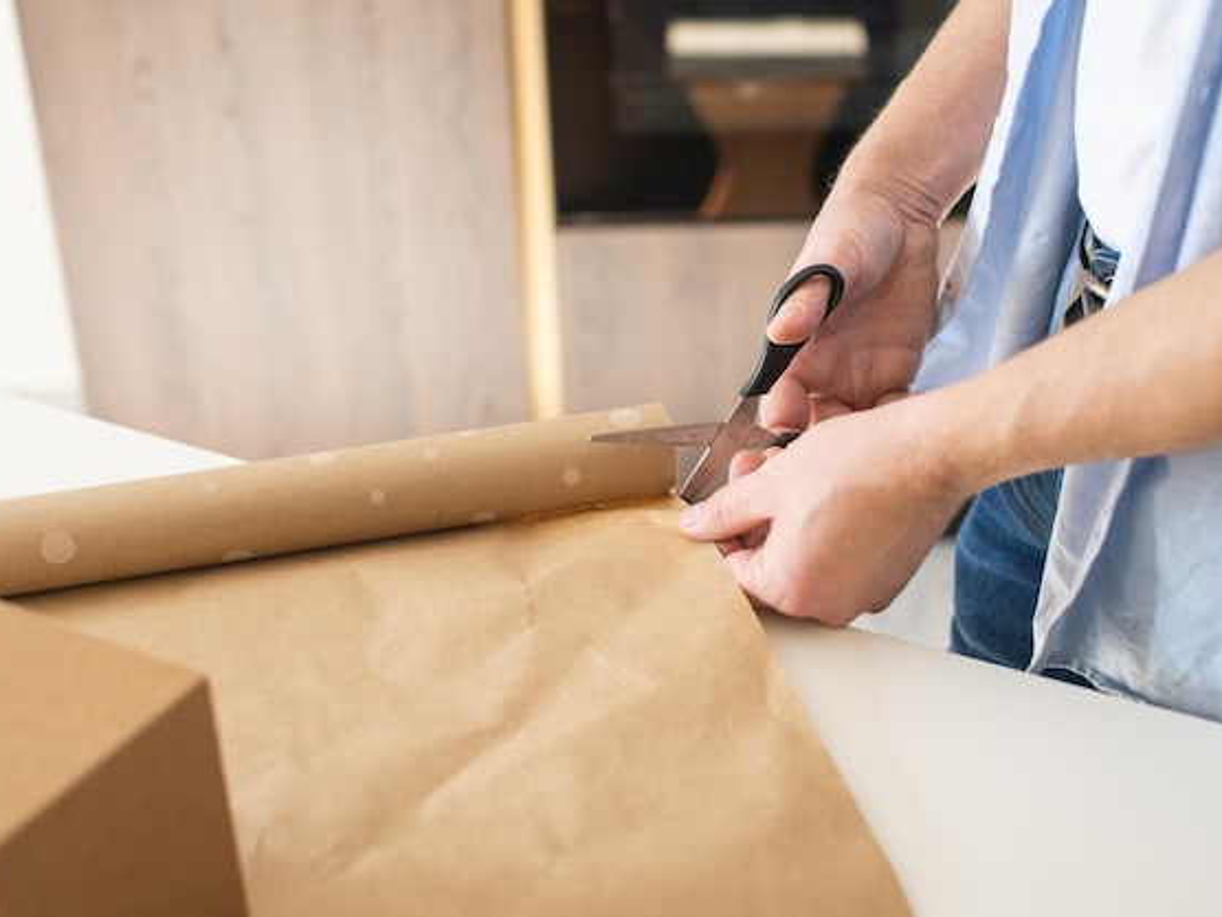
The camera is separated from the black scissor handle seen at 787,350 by 99.4 cm.
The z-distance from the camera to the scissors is 101.2 cm.
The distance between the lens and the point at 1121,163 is 94.1 cm.
